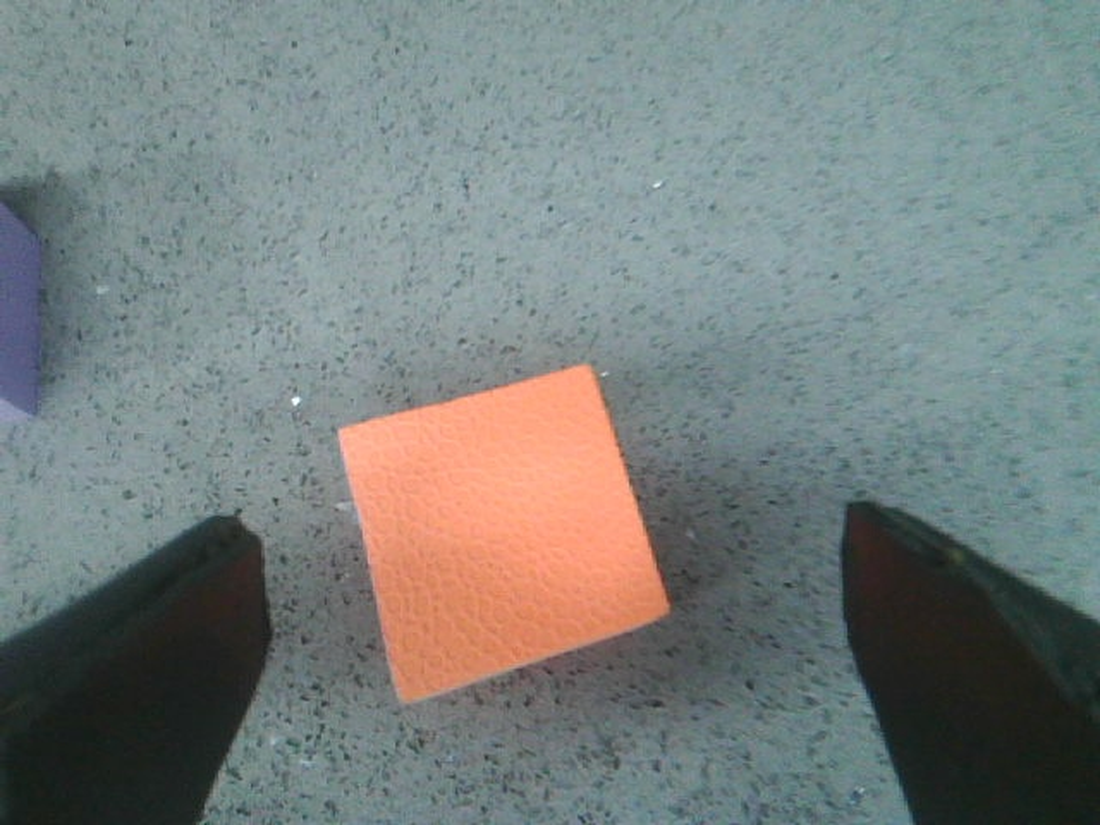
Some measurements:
The orange cube at [501, 525] is roughly 6.0 cm across.
A straight line from the purple cube at [14, 336] to the orange cube at [501, 525] would be 15.5 cm long.
The range from the camera to the purple cube at [14, 336] is 23.8 cm.
